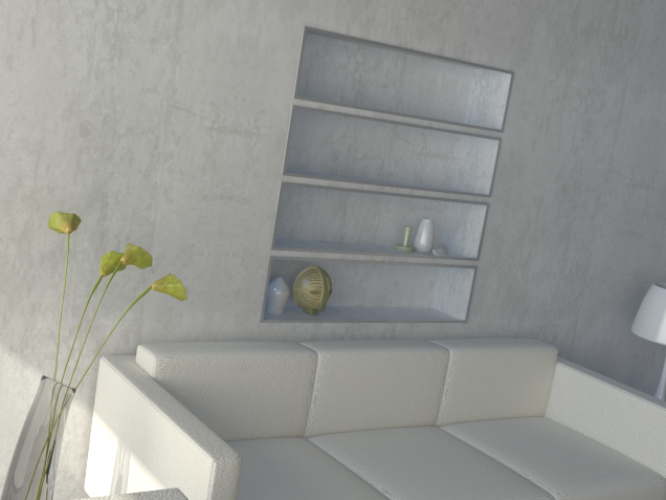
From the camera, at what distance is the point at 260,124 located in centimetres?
298

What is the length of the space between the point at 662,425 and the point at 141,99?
2078 mm

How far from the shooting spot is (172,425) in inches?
93.5

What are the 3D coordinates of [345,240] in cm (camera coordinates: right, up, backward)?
(5, 4, -352)

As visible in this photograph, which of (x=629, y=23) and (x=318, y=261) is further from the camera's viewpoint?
(x=629, y=23)

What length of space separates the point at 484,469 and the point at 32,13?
1918mm

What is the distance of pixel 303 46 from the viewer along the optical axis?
3000 millimetres

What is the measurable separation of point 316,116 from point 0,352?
1.35m

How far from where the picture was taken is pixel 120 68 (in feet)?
8.87

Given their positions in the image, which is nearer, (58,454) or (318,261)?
(58,454)

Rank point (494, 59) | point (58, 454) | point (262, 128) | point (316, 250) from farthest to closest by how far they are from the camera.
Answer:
point (494, 59) > point (316, 250) > point (262, 128) > point (58, 454)

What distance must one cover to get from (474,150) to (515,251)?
0.44 m

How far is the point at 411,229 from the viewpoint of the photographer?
354 centimetres

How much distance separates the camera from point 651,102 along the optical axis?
13.0 ft

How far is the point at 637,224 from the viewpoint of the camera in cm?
409

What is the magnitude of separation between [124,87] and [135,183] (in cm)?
29

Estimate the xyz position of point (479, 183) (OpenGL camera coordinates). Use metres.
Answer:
(0.57, 0.26, -3.63)

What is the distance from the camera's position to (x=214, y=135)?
2906 millimetres

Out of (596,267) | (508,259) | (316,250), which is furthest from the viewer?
(596,267)

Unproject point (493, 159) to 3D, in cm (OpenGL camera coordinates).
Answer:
(62, 35, -356)

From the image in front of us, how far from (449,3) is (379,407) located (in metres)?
1.43

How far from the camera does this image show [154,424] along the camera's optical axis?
2.47 m

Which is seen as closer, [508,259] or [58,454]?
[58,454]
